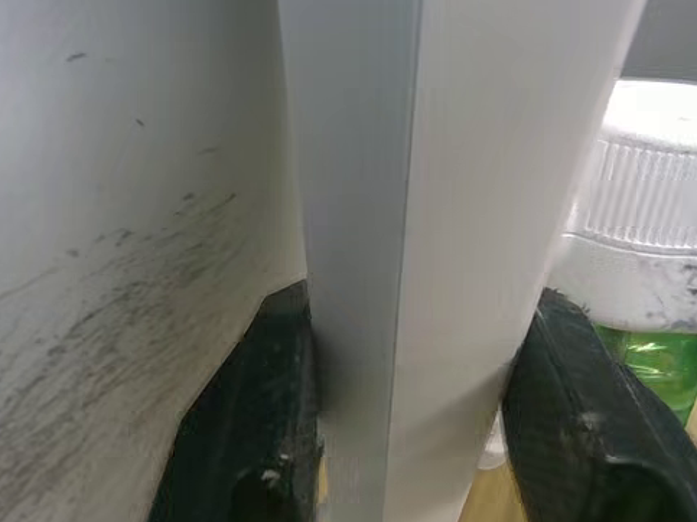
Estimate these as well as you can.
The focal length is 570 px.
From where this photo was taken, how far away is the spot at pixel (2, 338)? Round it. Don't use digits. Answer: seven centimetres
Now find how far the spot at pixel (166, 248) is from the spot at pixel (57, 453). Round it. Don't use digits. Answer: three centimetres
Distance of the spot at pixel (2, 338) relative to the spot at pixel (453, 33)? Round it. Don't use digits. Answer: six centimetres
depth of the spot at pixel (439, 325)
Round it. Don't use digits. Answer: seven centimetres
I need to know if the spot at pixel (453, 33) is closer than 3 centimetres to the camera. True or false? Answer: false
